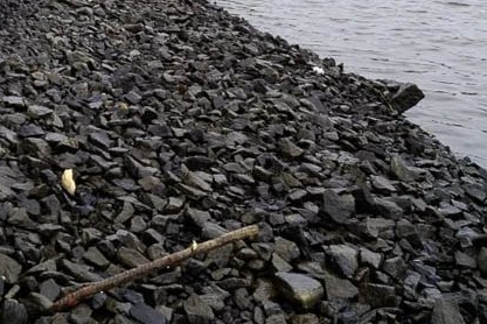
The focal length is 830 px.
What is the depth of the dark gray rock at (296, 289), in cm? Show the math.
Edge pixels: (275, 275), (322, 299)
True span: about 22.2 cm
Span in the image = sqrt((322 - 275)^2 + (299 - 275)^2) = 53 px
Depth = focal length * true span / span in the image = 830 * 22.2 / 53 = 347.7 cm
